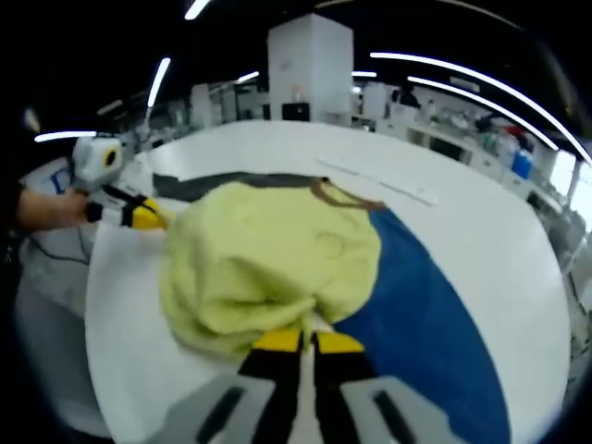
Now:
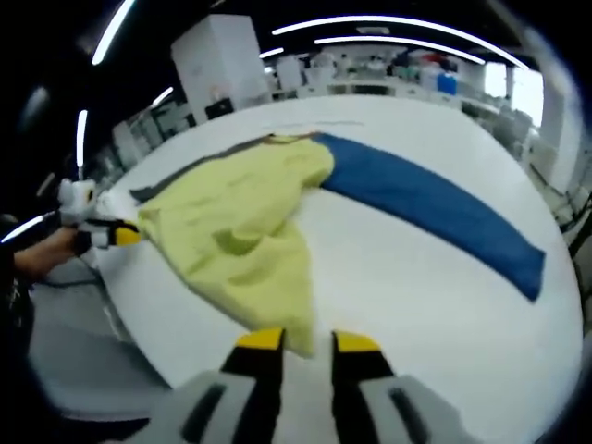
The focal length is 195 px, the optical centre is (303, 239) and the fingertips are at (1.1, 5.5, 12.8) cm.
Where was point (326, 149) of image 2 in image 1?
[379, 244]
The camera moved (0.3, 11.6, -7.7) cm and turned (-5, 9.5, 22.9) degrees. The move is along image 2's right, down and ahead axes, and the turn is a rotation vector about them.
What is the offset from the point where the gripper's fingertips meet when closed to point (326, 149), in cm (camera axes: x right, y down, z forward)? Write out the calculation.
In image 1: (379, 244)
Lens distortion: too large to triangulate
Depth by eye ≈ 29.4 cm
Right of the camera ≈ 3.9 cm
Down from the camera ≈ -14.8 cm
From the fingertips = (right, down, depth) − fingertips = (3.9, -14.8, 29.4) − (1.1, 5.5, 12.8) = (2.8, -20.3, 16.6) cm
Between the fingers? no
